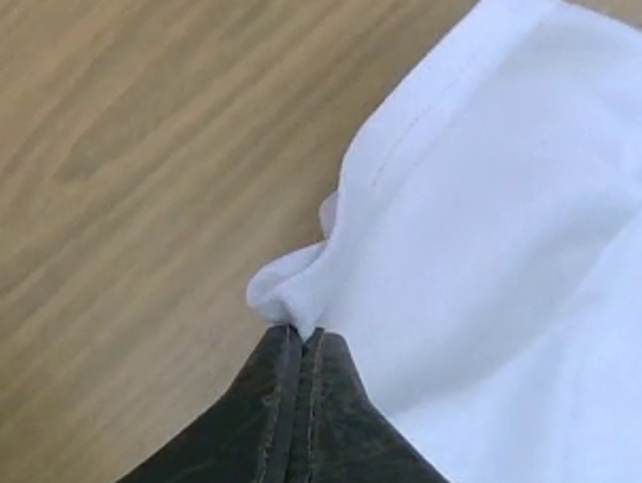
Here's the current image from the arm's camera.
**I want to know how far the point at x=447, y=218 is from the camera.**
Approximately 25.9 cm.

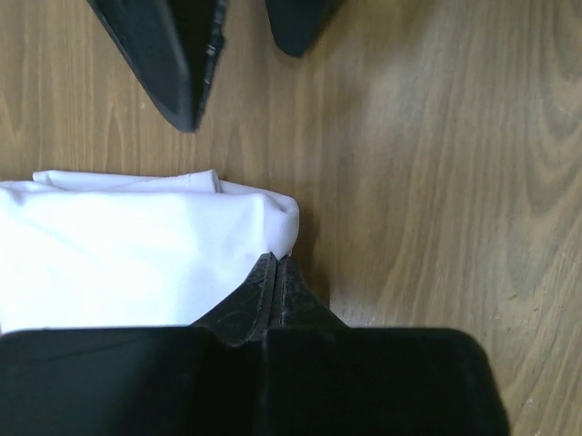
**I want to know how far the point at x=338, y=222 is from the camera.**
Approximately 16.4 cm.

